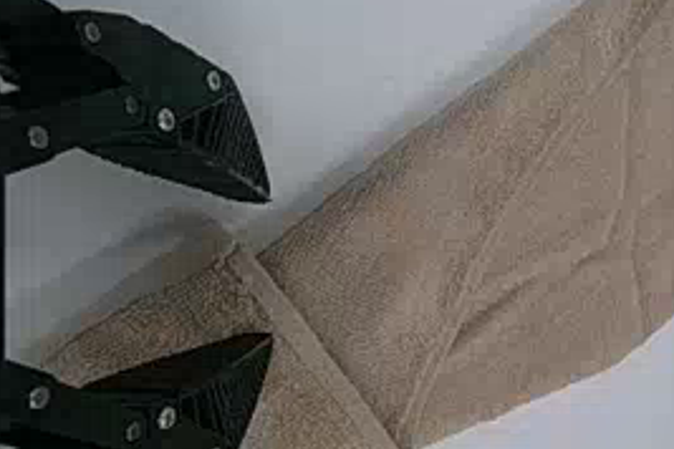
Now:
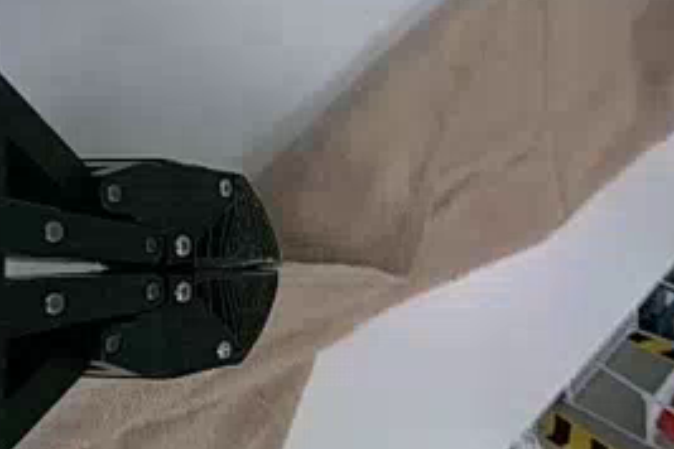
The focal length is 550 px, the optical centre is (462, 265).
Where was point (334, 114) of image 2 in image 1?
[346, 205]
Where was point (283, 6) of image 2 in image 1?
[287, 68]
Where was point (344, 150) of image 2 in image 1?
[353, 252]
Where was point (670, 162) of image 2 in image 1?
out of view
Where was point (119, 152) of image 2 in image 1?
[47, 249]
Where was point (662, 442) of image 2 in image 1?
out of view
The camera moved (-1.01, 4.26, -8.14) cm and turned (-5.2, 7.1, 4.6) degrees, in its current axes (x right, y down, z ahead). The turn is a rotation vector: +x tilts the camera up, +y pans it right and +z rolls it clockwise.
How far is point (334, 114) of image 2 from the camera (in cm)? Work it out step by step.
Match in image 1: (346, 205)
Lens distortion: small
Corrected for the turn = (346, 205) rotated by (5.2, -7.1, -4.6) degrees = (264, 164)
Shift in x = 264 - 334 = -70 px
Pixels from centre = 264 - 462 = -198 px
Depth = (focal length · move right - pixels from centre · move ahead) / shift = (550 · (-1.01) - (-198) · (-8.14)) / (-70) = (-555.5 - 1611.72) / (-70) = -2167.22 / (-70) = 31.0 cm
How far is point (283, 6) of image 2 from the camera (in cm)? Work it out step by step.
Match in image 1: (287, 68)
Lens distortion: small
Corrected for the turn = (287, 68) rotated by (5.2, -7.1, -4.6) degrees = (181, 17)
Shift in x = 181 - 283 = -102 px
Pixels from centre = 181 - 462 = -281 px
Depth = (focal length · move right - pixels from centre · move ahead) / shift = (550 · (-1.01) - (-281) · (-8.14)) / (-102) = (-555.5 - 2287.34) / (-102) = -2842.84 / (-102) = 27.9 cm
